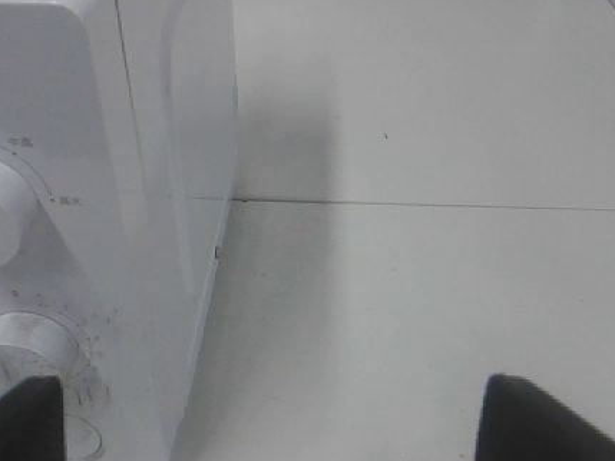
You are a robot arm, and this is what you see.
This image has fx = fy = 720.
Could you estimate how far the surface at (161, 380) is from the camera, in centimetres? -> about 31.8cm
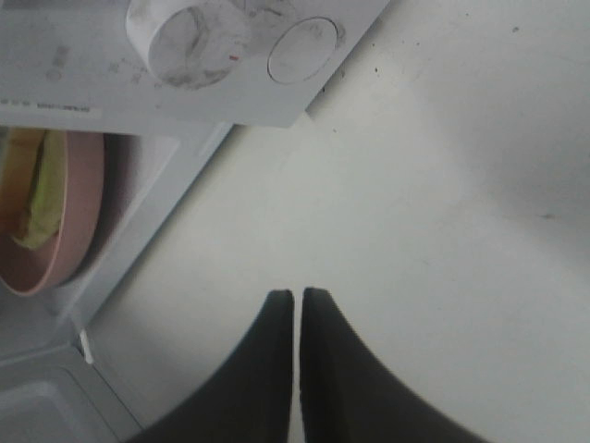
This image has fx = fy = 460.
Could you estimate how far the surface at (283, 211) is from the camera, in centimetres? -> about 28.2cm
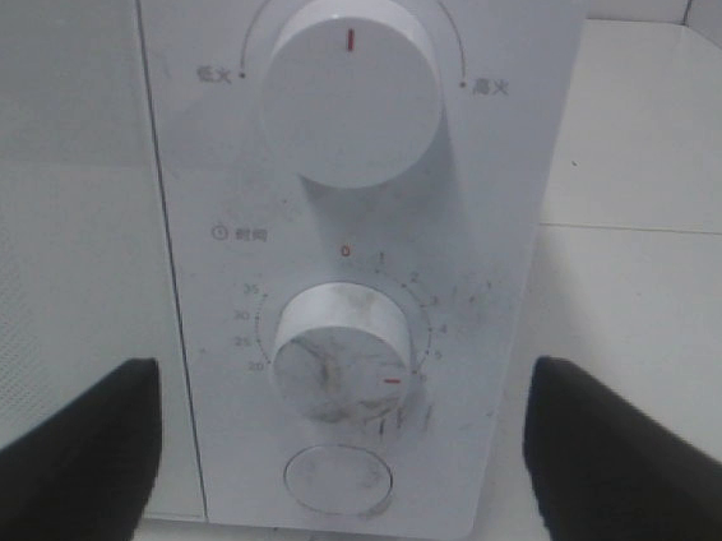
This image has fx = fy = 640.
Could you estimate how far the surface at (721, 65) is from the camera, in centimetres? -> about 78.5cm
